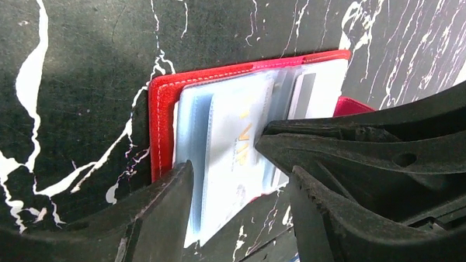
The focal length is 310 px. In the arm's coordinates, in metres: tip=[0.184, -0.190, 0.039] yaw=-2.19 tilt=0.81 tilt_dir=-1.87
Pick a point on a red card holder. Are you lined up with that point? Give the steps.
Red card holder: pixel (165, 87)
Going straight down, the gripper lands at: (220, 155)
Error right in the image ≈ -0.019 m
Error up in the image ≈ 0.043 m
Image right, in the arm's axes = (cos(yaw), sin(yaw)) = (cos(-2.19), sin(-2.19)) = (-0.580, -0.814)
Image up, in the arm's axes = (-sin(yaw), cos(yaw)) = (0.814, -0.580)
Move = error right × image right + error up × image up = -0.019 × (-0.580, -0.814) + 0.043 × (0.814, -0.580) = (0.046, -0.009) m
New position = tip + move = (0.184, -0.190) + (0.046, -0.009) = (0.230, -0.199) m
Length of the move = √(0.046² + (-0.009)²) = 0.047 m
Lined up (within 0.02 m)? 0.047 ≥ 0.02, so no
